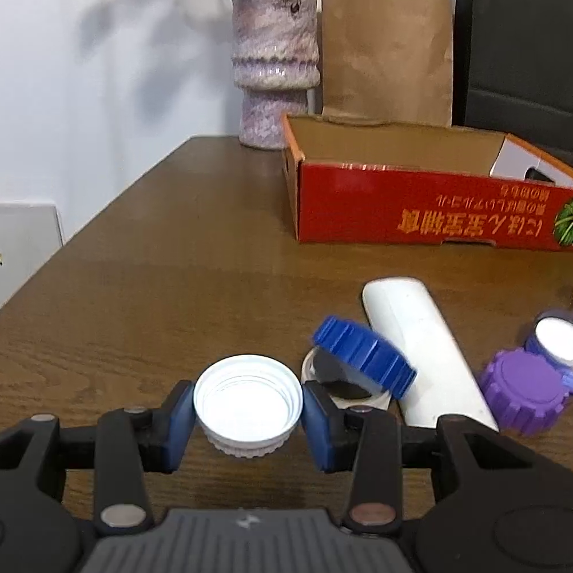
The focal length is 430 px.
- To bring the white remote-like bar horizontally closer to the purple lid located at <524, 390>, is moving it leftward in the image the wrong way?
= yes
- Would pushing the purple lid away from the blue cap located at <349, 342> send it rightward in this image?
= yes
